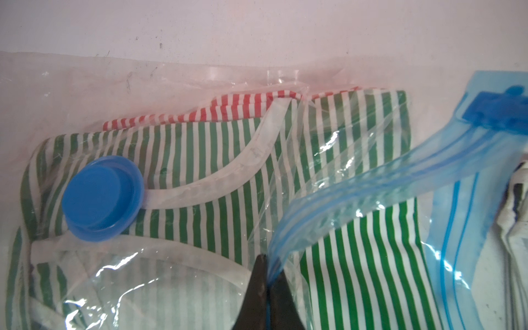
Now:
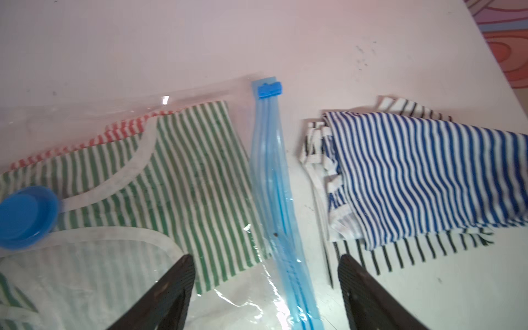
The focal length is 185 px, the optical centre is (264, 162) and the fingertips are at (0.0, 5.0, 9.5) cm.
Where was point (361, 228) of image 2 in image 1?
out of view
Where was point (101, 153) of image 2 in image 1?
[202, 134]
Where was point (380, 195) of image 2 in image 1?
out of view
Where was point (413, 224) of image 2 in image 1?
out of view
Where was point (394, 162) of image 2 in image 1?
out of view
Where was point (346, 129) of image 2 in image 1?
out of view
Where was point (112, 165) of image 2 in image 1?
[213, 156]
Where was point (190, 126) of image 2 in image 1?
[337, 126]
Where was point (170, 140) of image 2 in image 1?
[297, 140]
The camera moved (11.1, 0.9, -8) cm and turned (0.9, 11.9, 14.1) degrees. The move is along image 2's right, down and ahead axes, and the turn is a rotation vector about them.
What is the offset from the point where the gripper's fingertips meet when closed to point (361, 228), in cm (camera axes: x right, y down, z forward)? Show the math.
In image 1: out of view, so can't triangulate
Estimated depth ≈ 25.1 cm
Right of the camera ≈ 13.2 cm
Down from the camera ≈ 8.5 cm
From the fingertips = (right, down, depth) − fingertips = (13.2, 8.5, 25.1) − (0.0, 5.0, 9.5) = (13.2, 3.5, 15.6) cm
Between the fingers? no
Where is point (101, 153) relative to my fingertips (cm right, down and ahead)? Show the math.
In image 1: (202, 134)
Lens distortion: small
With the camera's turn undone = (202, 134) rotated by (-0.9, -11.9, -14.1) degrees = (151, 157)
Shift in x = 151 − 101 = 50 px
Pixels from centre = 151 − 264 = -113 px
Depth = (focal length × move right − pixels from centre × move ahead) ÷ shift = (185 × 11.1 − (-113) × (-8)) ÷ 50 = (2053.5 − 904) ÷ 50 = 1149.5 ÷ 50 = 23.0 cm
Right of the camera = (x − centre x) × depth ÷ focal length = (101 − 264) × 23.0 ÷ 185 = -20.3 cm
Down from the camera = (y − centre y) × depth ÷ focal length = (153 − 162) × 23.0 ÷ 185 = -1.1 cm
From the fingertips = (right, down, depth) − fingertips = (-20.3, -1.1, 23.0) − (0.0, 5.0, 9.5) = (-20.3, -6.1, 13.5) cm
Between the fingers? no
